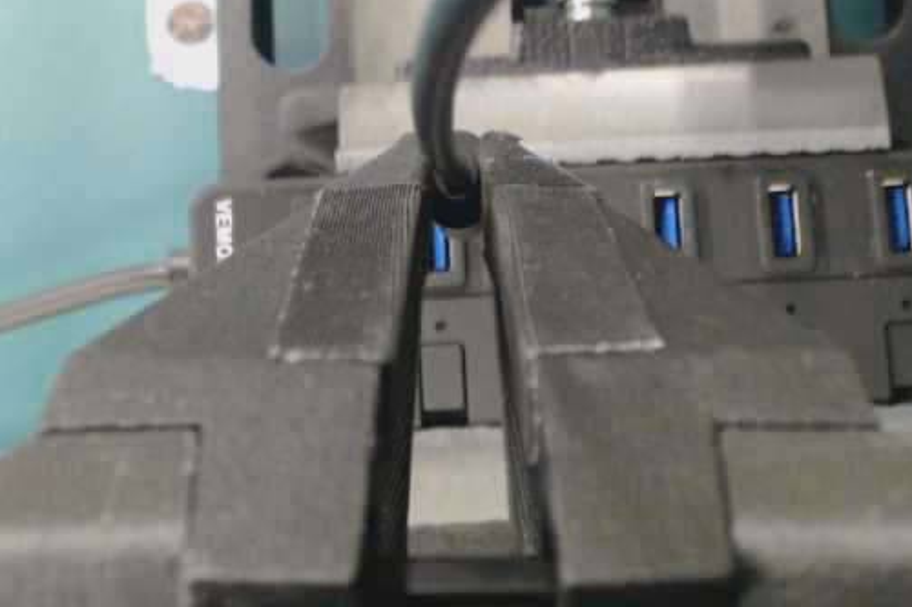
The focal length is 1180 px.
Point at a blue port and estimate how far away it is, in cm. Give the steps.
Pixel: (783, 197)
Endpoints: (782, 186), (787, 257)
Size in the image = √((787 − 782)² + (257 − 186)²) = 71 px
Physical size ≈ 1.3 cm
Distance = focal length × physical size / size in the image = 1180 × 1.3 / 71 = 21.6 cm
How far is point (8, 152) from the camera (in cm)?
27.2
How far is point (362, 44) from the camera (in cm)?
24.4
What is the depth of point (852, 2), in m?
0.277
